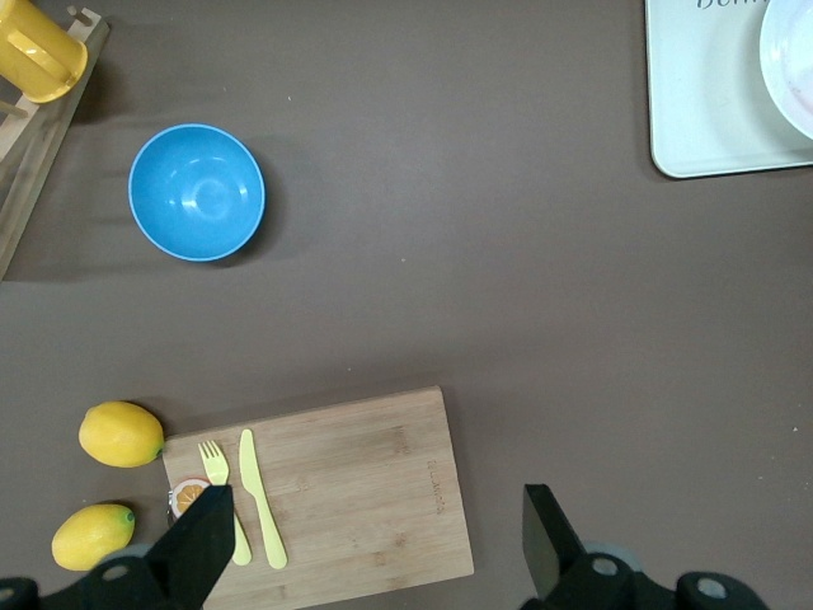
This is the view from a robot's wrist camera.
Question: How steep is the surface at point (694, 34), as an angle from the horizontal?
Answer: around 1 deg

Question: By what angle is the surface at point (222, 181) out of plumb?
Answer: around 79 deg

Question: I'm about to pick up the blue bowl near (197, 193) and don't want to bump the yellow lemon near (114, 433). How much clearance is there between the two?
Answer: around 0.172 m

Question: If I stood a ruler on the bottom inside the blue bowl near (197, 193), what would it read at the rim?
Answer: around 0.041 m

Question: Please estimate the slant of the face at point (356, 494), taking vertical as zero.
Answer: around 90 deg

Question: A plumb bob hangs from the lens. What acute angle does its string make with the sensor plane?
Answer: around 84 deg

